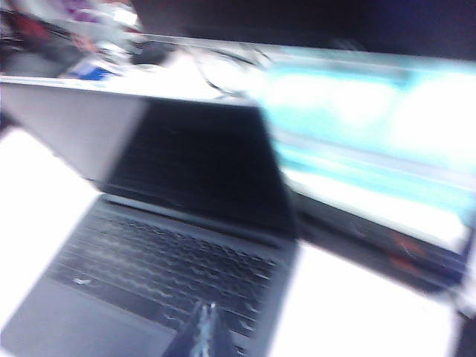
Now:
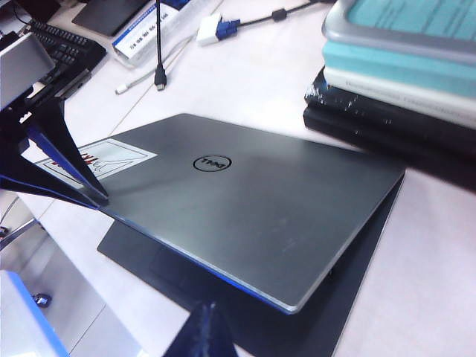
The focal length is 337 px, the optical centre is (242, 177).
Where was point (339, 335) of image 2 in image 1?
out of view
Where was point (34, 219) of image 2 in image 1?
out of view
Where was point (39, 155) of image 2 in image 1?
out of view
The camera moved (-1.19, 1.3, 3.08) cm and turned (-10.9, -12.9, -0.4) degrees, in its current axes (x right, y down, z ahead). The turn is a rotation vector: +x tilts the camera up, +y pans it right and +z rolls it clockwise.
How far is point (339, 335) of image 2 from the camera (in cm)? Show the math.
Same point in image 1: out of view, so can't triangulate
Depth by eye ≈ 29.8 cm
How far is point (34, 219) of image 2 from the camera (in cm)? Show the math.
Same point in image 1: out of view, so can't triangulate
Depth by eye ≈ 149.9 cm
